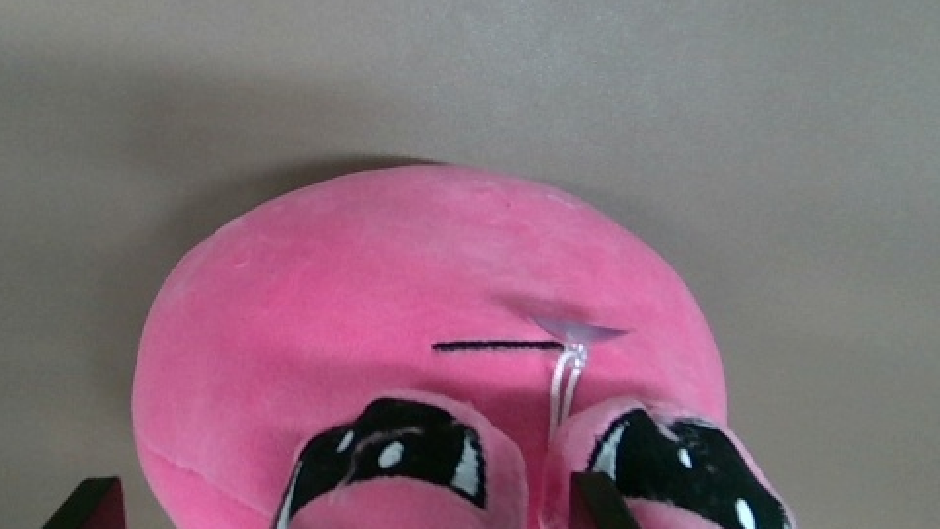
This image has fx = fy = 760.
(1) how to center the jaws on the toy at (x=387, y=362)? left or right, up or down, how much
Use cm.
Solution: 0.8 right, then 2.2 up
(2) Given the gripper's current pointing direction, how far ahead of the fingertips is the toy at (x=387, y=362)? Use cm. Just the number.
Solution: 2.0
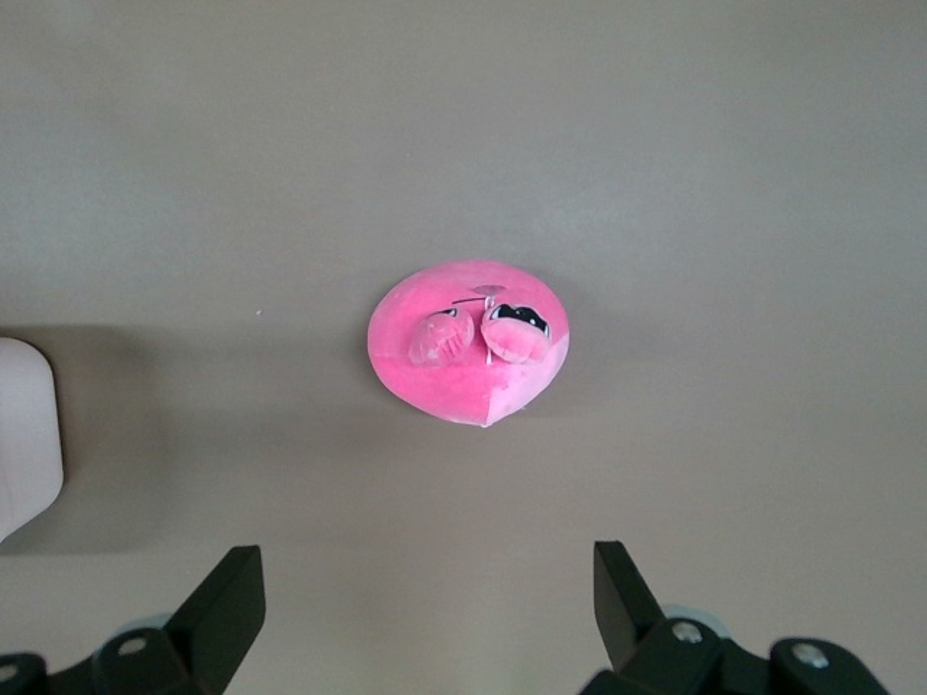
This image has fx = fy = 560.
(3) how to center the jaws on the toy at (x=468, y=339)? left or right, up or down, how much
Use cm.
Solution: 1.5 right, then 3.5 up
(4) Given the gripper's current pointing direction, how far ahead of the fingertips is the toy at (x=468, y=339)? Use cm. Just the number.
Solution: 28.3
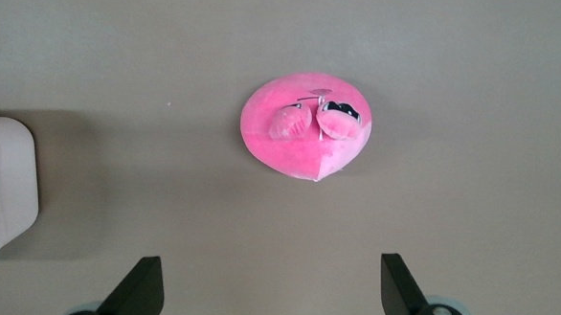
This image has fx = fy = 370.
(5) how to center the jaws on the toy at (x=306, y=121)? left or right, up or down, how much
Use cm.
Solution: 2.5 right, then 3.4 up
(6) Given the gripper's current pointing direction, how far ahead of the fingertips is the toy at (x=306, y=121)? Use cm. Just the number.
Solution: 28.4
